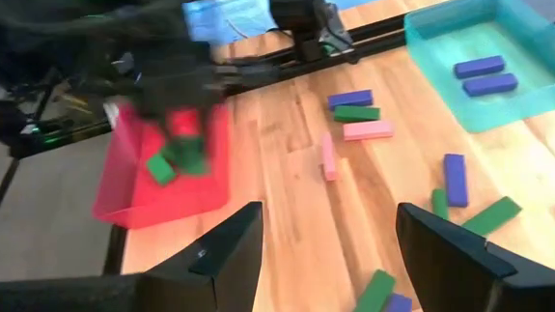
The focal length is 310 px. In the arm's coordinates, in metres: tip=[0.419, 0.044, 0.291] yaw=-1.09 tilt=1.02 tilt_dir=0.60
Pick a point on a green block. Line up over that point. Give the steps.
Green block: pixel (372, 301)
Spot straight below the gripper: below the picture
Offset right in the picture ≈ 0.000 m
Offset up in the picture ≈ 0.037 m
Picture right, in the arm's axes = (cos(yaw), sin(yaw)) = (cos(-1.09), sin(-1.09)) = (0.462, -0.887)
Picture up, in the arm's axes = (-sin(yaw), cos(yaw)) = (0.887, 0.462)
Move = offset right * picture right + offset up * picture up = 0.000 * (0.462, -0.887) + 0.037 * (0.887, 0.462) = (0.033, 0.017) m
New position = tip + move = (0.419, 0.044) + (0.033, 0.017) = (0.452, 0.061) m
Length of the move = sqrt(0.033^2 + 0.017^2) = 0.037 m
Already lined up (within 0.02 m)? 0.037 >= 0.02, so no
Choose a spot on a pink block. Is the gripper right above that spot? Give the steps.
Pink block: pixel (375, 128)
Spot straight below the gripper: below the picture
Offset right in the picture ≈ 0.037 m
Offset up in the picture ≈ 0.289 m
Picture right, in the arm's axes = (cos(yaw), sin(yaw)) = (cos(-1.09), sin(-1.09)) = (0.462, -0.887)
Picture up, in the arm's axes = (-sin(yaw), cos(yaw)) = (0.887, 0.462)
Move = offset right * picture right + offset up * picture up = 0.037 * (0.462, -0.887) + 0.289 * (0.887, 0.462) = (0.273, 0.101) m
New position = tip + move = (0.419, 0.044) + (0.273, 0.101) = (0.692, 0.145) m
Length of the move = sqrt(0.273^2 + 0.101^2) = 0.291 m
Lined up (within 0.02 m)? 0.291 >= 0.02, so no
